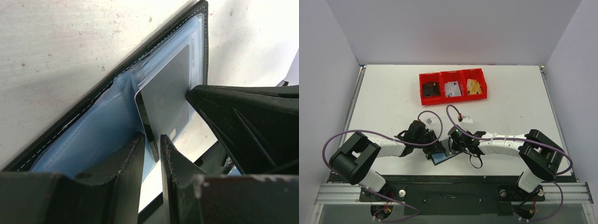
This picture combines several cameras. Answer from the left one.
Counting only the direction the gripper points, the grey credit card seen at x=167, y=94 is ahead of the jaw tips by 0.8 inches.
Relative to the end effector, the grey credit card seen at x=167, y=94 falls on the right.
